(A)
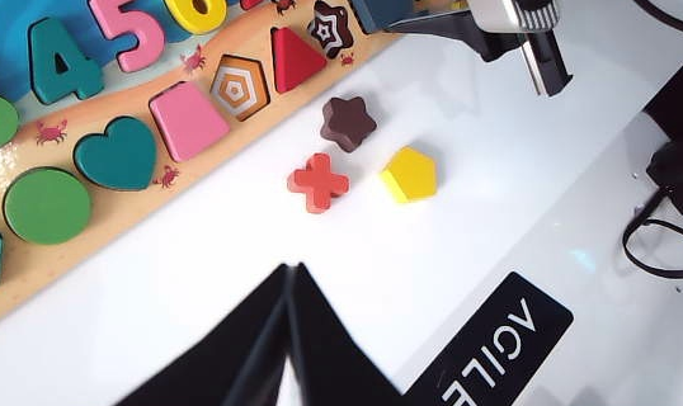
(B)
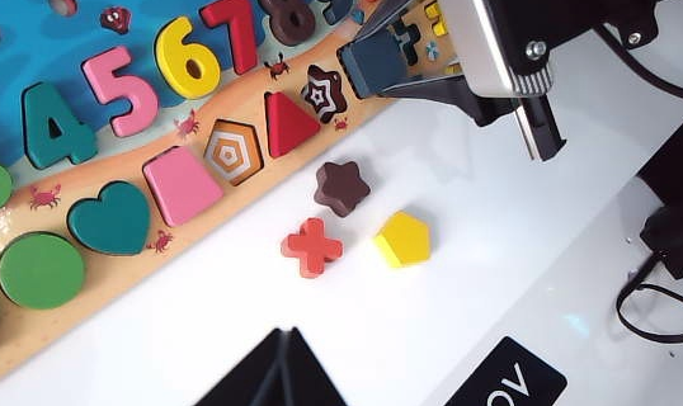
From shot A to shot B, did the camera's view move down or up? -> up
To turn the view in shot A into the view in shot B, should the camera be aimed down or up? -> up
